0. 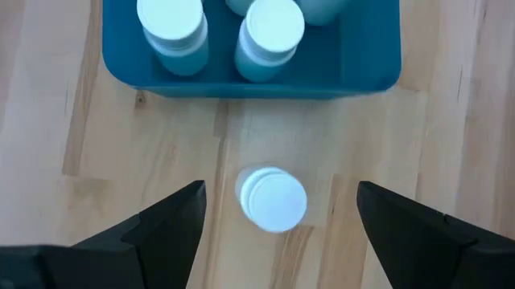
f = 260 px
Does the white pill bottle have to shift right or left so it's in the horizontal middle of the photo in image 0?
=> Right.
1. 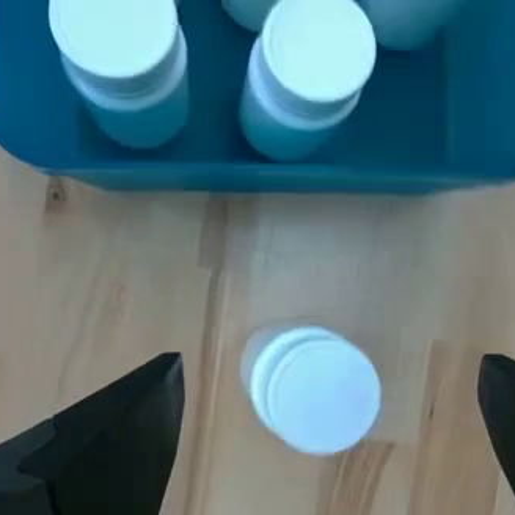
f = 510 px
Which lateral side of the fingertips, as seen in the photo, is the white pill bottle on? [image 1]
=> Left.
